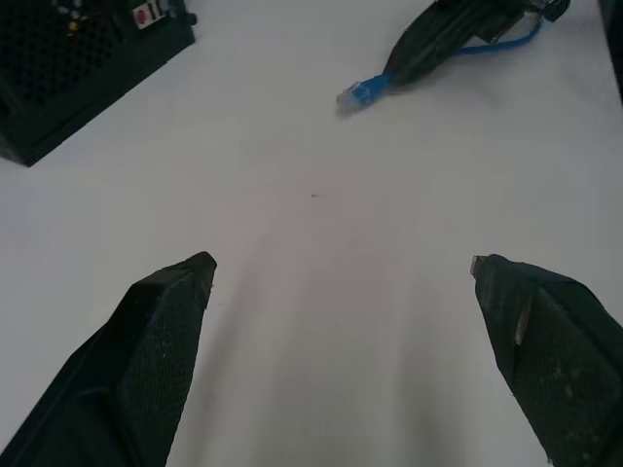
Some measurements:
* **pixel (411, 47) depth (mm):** 249
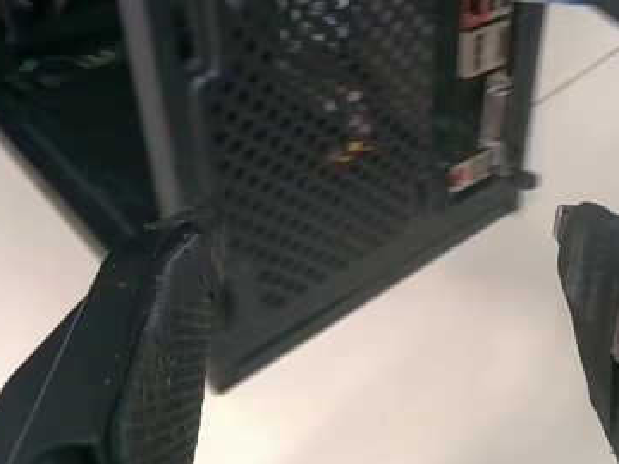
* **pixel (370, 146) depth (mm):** 263
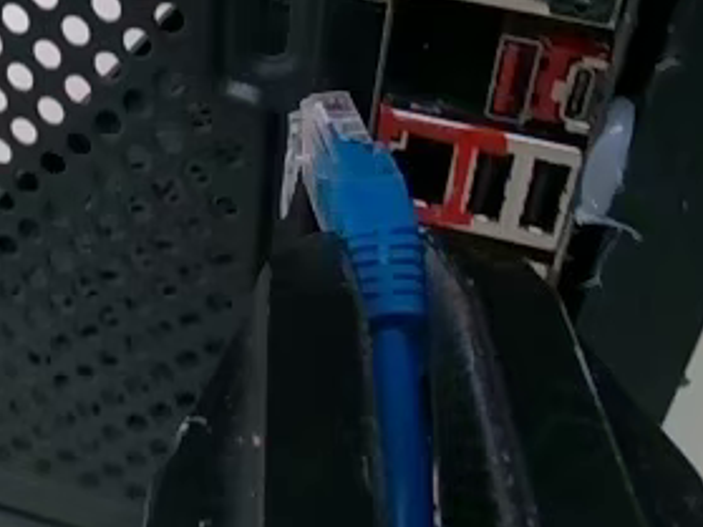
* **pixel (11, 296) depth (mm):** 193
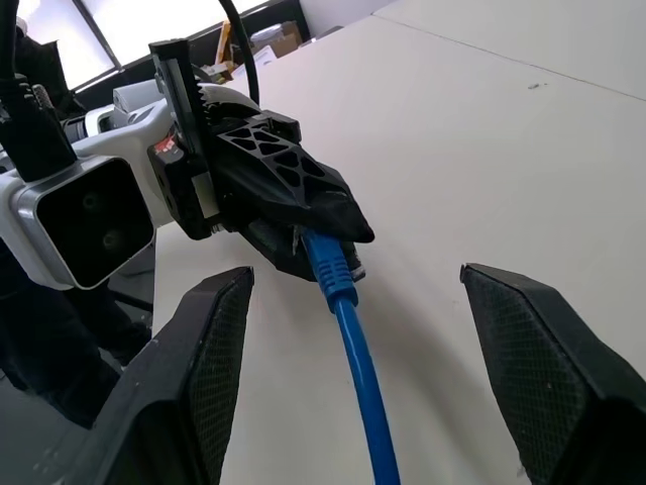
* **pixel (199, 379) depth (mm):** 62
